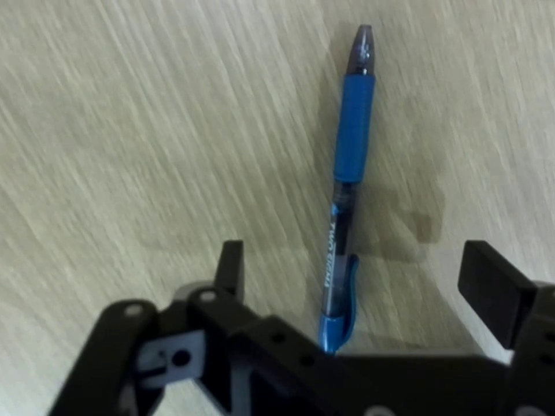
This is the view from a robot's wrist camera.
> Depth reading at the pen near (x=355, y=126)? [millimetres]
149 millimetres.
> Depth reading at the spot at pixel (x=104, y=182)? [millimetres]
165 millimetres.
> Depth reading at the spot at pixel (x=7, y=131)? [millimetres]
159 millimetres.
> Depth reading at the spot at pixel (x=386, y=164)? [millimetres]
161 millimetres.
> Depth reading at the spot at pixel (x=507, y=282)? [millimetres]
131 millimetres.
